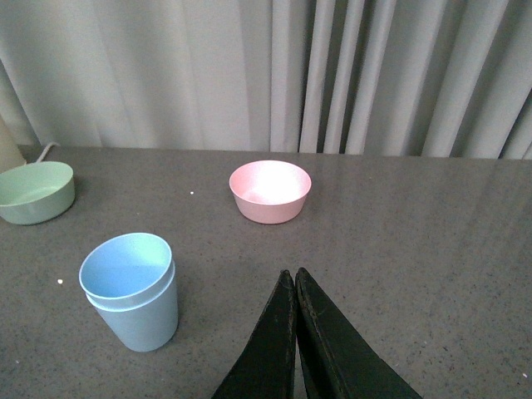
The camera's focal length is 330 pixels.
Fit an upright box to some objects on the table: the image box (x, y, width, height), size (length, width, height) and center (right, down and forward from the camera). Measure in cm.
1. light blue cup: [79, 233, 99, 119], [7.7, 7.5, 9.2], [-12.2, 9.5, 31.5] cm

